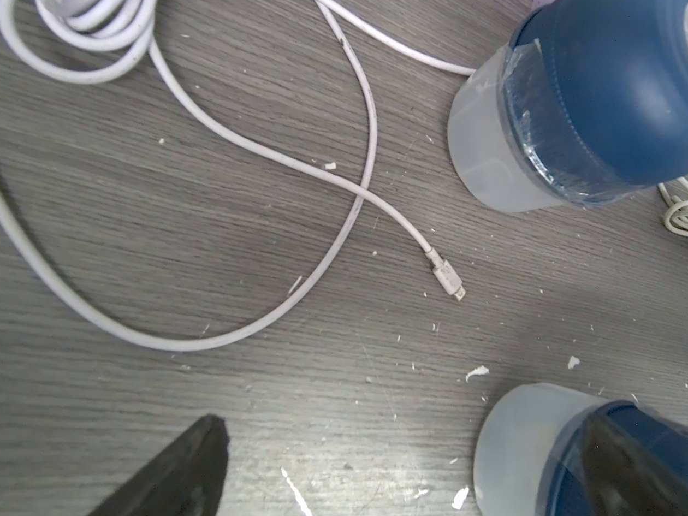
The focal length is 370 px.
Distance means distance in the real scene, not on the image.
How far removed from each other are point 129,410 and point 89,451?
16 millimetres

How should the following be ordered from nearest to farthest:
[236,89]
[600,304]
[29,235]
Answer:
[29,235], [236,89], [600,304]

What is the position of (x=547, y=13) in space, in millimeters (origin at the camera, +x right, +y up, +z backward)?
(82, 92, -131)

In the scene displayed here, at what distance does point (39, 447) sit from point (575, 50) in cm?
23.0

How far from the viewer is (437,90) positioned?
204 millimetres

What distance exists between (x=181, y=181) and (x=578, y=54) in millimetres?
163

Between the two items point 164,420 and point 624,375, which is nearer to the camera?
point 164,420

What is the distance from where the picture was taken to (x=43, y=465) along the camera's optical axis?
0.150 m

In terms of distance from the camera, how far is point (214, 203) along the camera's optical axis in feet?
0.553

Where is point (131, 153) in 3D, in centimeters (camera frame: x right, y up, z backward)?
(-8.5, 4.1, -16.1)

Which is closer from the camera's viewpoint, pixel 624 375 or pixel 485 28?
pixel 485 28

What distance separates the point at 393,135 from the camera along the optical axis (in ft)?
0.641

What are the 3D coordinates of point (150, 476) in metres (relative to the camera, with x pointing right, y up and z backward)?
(-0.037, -0.040, -0.081)

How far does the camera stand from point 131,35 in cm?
15.1

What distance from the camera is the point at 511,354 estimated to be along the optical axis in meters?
0.211

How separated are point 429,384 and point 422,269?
57mm

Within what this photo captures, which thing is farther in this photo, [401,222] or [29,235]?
[401,222]

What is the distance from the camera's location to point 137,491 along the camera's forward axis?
7.7cm

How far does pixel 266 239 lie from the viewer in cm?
17.4

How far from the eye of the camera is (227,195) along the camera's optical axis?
17.0 centimetres

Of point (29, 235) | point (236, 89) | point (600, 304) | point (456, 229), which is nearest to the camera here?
point (29, 235)

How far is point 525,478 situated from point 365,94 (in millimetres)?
188
